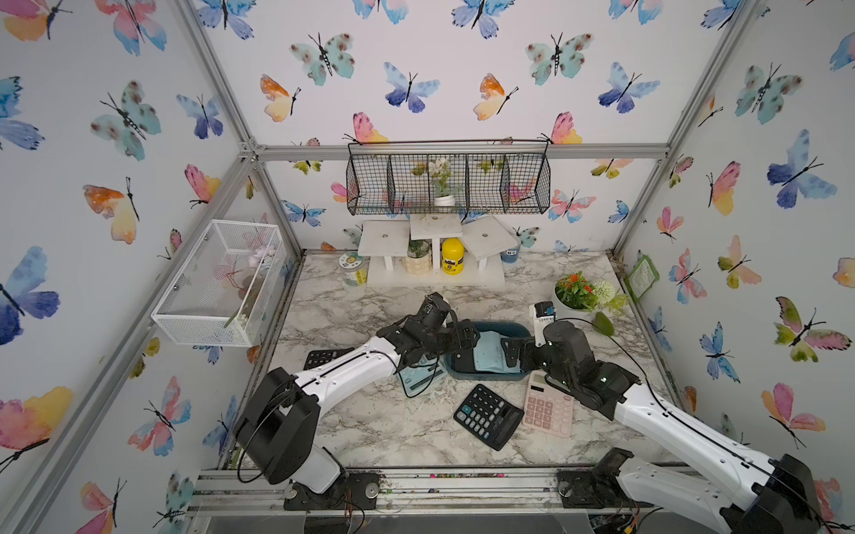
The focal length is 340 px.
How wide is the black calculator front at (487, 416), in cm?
14.2
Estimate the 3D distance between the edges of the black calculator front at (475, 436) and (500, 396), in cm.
11.6
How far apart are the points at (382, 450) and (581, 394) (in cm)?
50.4
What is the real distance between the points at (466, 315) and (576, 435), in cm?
44.0
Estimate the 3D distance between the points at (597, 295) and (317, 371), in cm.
75.0
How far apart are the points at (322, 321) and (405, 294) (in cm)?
27.1
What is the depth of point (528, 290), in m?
1.12
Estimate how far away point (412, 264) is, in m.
1.10
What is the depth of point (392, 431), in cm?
84.1
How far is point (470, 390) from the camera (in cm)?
90.1
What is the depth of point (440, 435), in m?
0.83
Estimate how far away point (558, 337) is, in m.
0.59
